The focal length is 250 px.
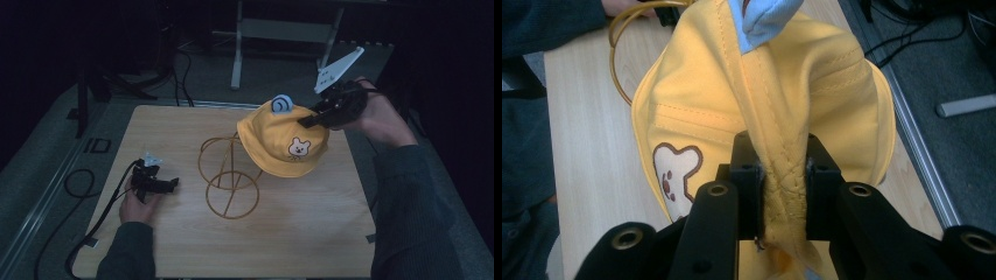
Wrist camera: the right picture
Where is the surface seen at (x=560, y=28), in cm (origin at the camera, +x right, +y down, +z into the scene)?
(-31.3, -18.4, 41.7)

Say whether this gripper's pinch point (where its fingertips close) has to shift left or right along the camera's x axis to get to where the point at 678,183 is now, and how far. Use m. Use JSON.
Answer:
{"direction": "left", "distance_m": 0.044}

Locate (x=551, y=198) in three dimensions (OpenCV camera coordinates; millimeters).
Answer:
(-328, 99, 419)

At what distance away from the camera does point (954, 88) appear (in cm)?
134.7

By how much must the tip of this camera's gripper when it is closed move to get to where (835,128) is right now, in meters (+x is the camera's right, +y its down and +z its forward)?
(0.045, -0.014, 0.047)

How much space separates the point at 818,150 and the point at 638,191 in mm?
367

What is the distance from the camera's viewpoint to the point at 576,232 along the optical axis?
0.363 meters

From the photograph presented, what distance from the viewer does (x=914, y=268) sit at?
1.92 inches

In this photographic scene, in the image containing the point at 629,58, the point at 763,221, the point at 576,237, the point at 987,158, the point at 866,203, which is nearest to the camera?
the point at 866,203

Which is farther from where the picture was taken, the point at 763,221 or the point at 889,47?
the point at 889,47

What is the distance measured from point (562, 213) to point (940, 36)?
1878 mm

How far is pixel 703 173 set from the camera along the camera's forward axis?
0.122 m

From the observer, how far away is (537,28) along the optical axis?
403 millimetres

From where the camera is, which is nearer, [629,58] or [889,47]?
[629,58]

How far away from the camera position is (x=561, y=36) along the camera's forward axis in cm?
42.5

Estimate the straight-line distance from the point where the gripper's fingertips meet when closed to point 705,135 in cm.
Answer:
3.4

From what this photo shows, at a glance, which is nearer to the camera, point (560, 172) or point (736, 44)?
point (736, 44)

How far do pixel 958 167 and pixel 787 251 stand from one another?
1499 millimetres

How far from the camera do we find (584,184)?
0.383m

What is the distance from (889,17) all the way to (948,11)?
1.242 feet

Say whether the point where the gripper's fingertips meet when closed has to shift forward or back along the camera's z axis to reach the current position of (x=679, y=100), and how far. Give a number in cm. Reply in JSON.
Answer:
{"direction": "forward", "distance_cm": 1.9}

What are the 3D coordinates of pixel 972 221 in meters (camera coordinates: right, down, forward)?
(1.013, 0.368, 1.140)

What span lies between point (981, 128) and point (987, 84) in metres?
0.285

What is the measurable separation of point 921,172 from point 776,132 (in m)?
1.354

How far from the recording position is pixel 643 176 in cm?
40.0

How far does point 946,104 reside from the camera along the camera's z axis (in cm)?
127.1

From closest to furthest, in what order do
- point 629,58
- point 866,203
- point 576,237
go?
point 866,203, point 576,237, point 629,58
